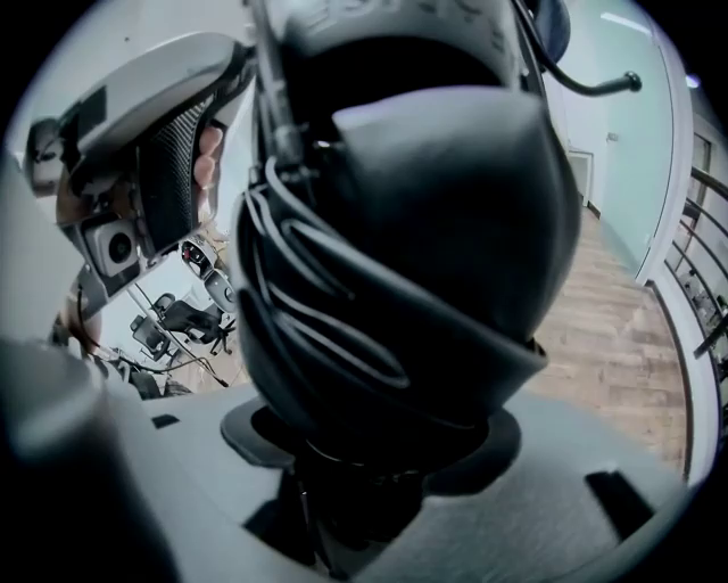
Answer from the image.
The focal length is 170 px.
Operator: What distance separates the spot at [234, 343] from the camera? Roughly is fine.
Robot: Roughly 172 cm from the viewpoint.
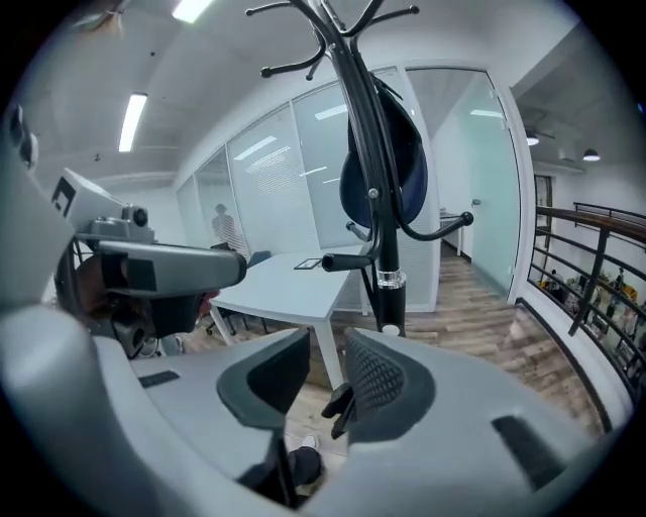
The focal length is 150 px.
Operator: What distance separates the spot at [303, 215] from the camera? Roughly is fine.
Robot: Roughly 152 cm from the viewpoint.
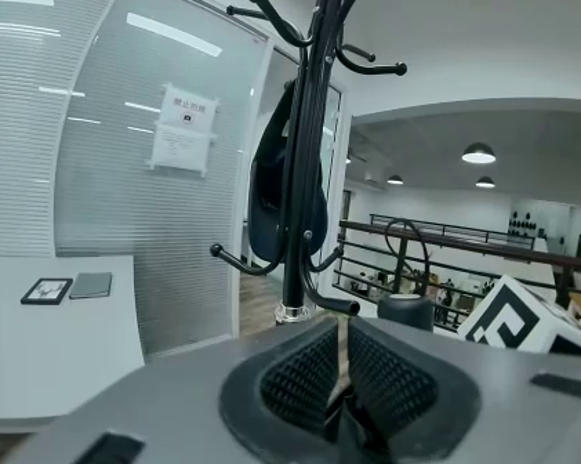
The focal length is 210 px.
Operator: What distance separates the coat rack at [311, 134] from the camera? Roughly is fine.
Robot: Roughly 26 cm from the viewpoint.
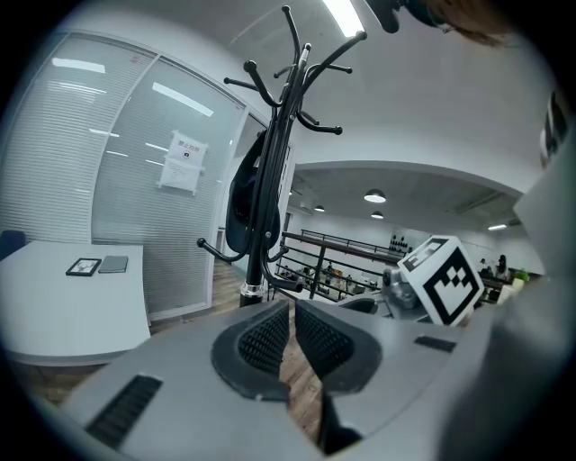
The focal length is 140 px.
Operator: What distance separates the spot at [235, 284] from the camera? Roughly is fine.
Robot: Roughly 214 cm from the viewpoint.
